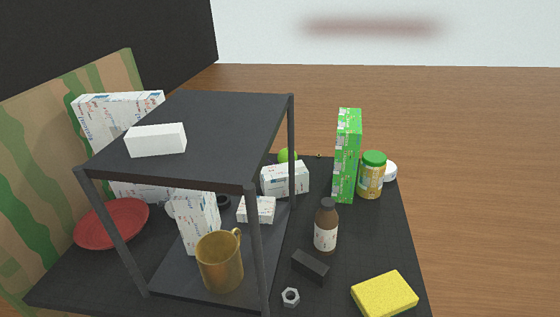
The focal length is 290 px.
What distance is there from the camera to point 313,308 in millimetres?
566

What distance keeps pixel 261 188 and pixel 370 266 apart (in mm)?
378

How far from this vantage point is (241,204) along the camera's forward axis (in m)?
0.747

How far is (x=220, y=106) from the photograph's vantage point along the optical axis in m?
0.575

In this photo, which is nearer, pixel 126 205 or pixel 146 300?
pixel 146 300

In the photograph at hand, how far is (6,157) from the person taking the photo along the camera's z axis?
0.568 m

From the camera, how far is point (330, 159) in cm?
98.2

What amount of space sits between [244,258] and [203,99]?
14.13 inches

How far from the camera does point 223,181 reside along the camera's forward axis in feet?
1.244

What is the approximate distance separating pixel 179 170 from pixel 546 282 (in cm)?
206.5

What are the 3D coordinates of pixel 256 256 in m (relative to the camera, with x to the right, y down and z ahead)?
(-0.035, 0.150, 0.439)

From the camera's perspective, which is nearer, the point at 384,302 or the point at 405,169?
the point at 384,302

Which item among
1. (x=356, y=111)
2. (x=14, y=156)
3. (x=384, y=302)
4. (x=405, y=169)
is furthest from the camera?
(x=405, y=169)

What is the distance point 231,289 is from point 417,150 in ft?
8.187

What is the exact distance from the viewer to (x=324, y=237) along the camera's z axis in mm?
631

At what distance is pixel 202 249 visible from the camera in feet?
1.930

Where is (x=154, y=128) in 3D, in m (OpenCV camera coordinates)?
(-0.186, -0.045, 0.434)
